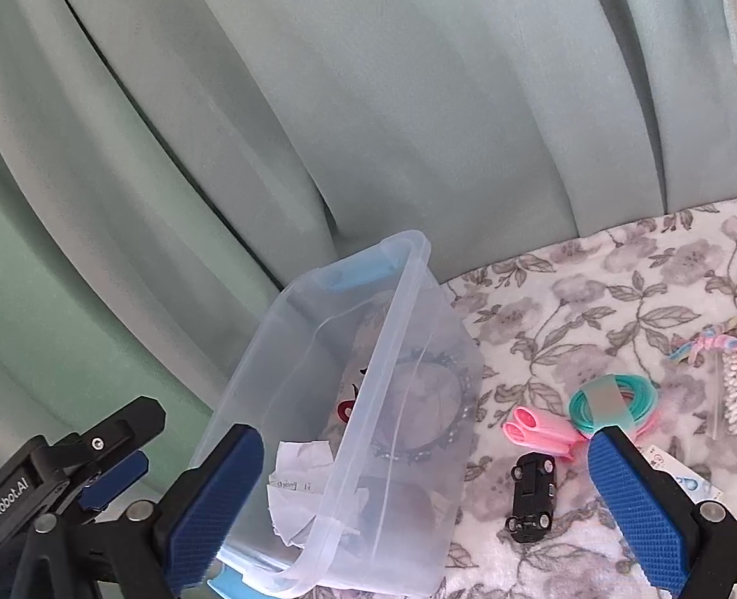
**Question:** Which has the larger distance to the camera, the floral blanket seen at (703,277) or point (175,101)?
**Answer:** point (175,101)

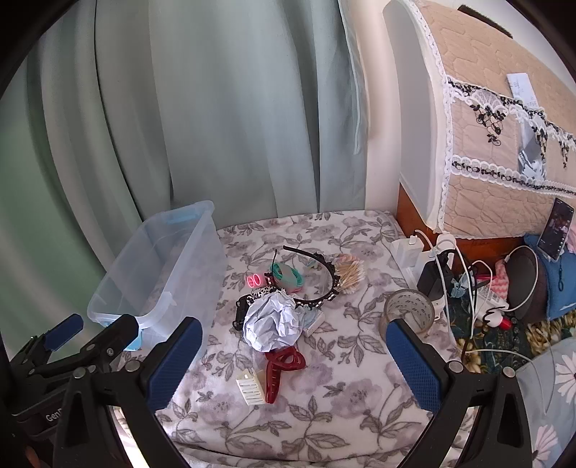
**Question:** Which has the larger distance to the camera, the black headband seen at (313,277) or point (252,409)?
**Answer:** the black headband seen at (313,277)

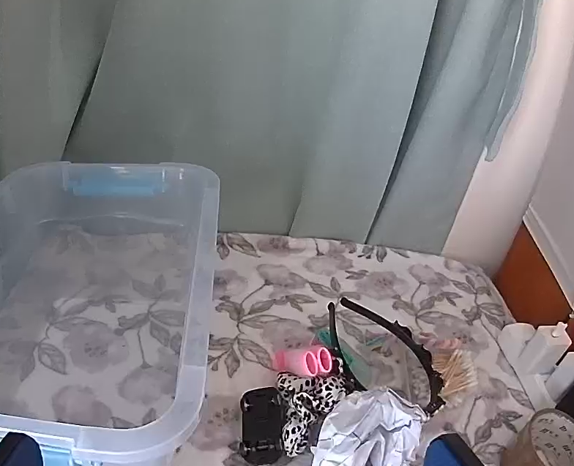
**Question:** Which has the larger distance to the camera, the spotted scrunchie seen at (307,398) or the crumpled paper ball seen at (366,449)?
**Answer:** the spotted scrunchie

